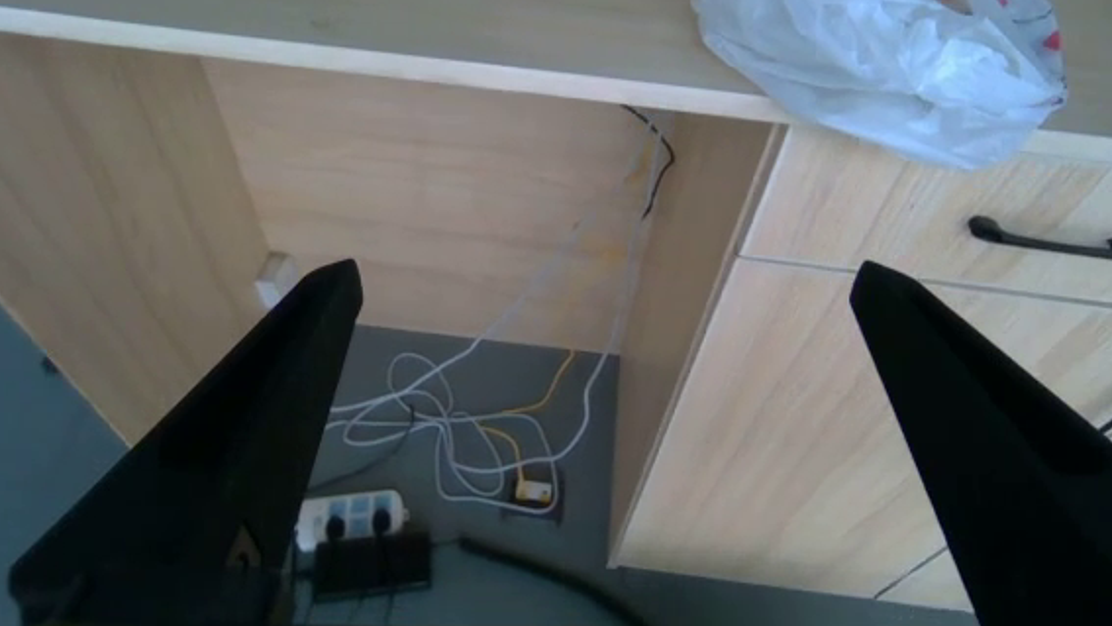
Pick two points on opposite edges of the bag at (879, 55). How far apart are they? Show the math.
Actual size: about 25.2 cm
Endpoints: (716, 55), (1063, 55)
Apparent size = 1063 - 716 = 347 px
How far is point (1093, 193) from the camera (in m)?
0.457
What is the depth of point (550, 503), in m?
1.211
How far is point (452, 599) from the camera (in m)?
1.104
